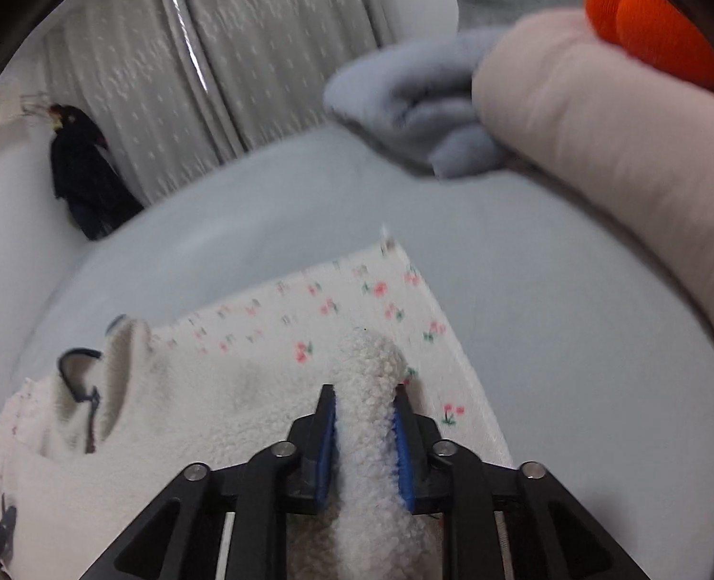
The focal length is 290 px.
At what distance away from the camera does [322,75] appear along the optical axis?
158.0cm

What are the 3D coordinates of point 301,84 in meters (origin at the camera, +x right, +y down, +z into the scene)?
(-0.371, -1.368, 1.584)

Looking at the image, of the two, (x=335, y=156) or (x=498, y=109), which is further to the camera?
(x=335, y=156)

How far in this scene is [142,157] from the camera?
148.8cm

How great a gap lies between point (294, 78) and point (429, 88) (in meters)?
1.761

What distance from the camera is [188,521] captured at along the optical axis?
4.5cm

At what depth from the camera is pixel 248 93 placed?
4.970 feet

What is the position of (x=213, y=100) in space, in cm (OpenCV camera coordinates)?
(-91.5, -123.5, 144.8)

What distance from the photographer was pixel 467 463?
68 mm

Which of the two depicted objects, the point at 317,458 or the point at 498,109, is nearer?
the point at 317,458

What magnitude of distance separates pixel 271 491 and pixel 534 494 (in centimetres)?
6.8

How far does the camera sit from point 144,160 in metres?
1.509

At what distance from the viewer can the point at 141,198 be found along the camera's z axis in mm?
1646

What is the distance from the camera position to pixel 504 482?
0.208 feet

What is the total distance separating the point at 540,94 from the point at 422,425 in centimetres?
28.1

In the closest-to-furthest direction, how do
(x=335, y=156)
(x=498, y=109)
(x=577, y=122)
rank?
(x=577, y=122), (x=498, y=109), (x=335, y=156)

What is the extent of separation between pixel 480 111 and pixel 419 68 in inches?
3.75

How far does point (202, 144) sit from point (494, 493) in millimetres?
2143

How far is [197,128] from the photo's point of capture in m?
1.529

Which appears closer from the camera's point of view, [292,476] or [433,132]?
[292,476]

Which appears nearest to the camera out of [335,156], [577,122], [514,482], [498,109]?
[514,482]

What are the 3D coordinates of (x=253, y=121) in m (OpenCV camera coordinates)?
(-0.678, -1.118, 1.629)

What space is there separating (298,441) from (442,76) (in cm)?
40.3
